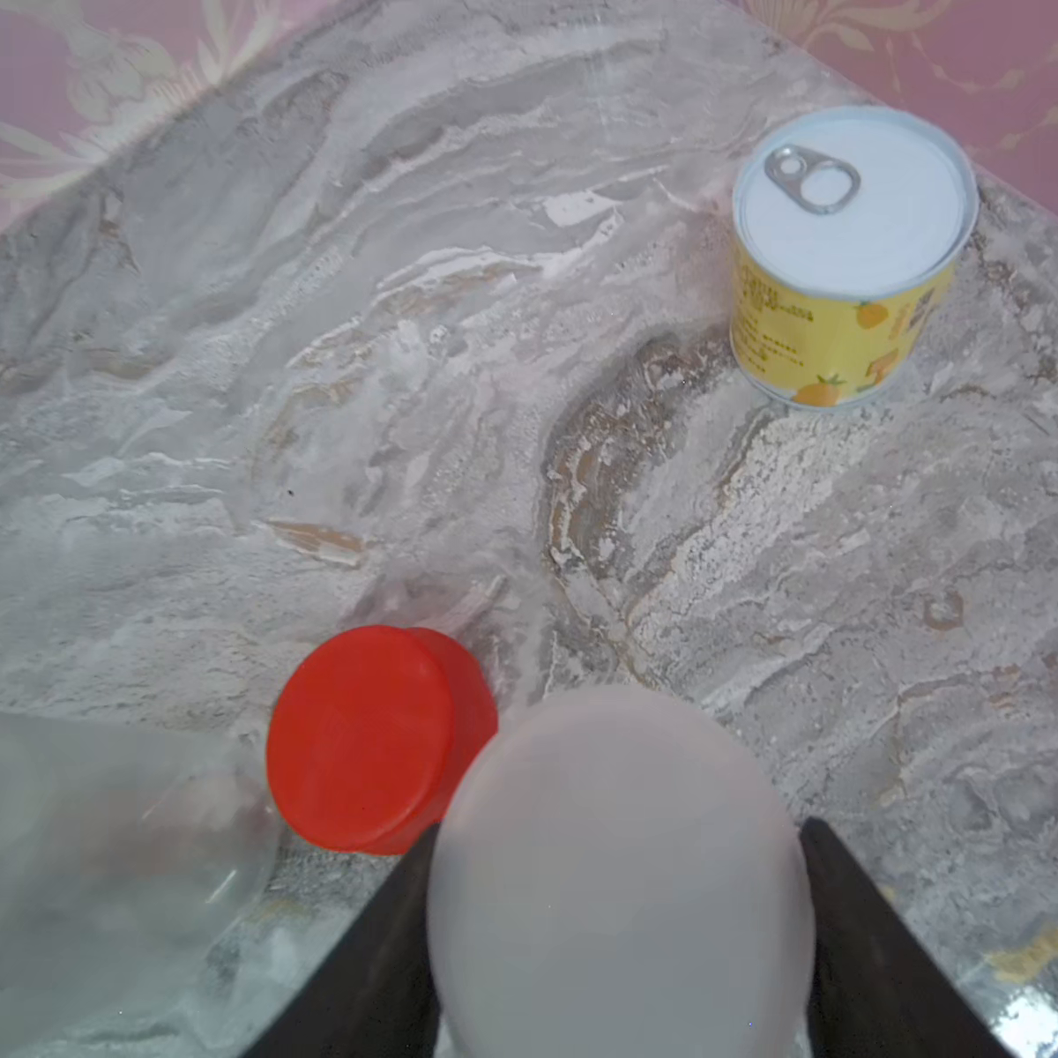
If I put my fingers on the left side of the red lid at column 383, row 721, from the camera's view, are they between the red lid at column 383, row 721 and the whitish lid at column 866, row 248?
No
If someone blew on the whitish lid at column 866, row 248 from the side facing away from the middle of the photo, which way would it drift in the image, left or right?
Left
Reading the image line by line, starting at the top like a page of text, which of the whitish lid at column 866, row 248 or the red lid at column 383, row 721 comes earlier?
The whitish lid
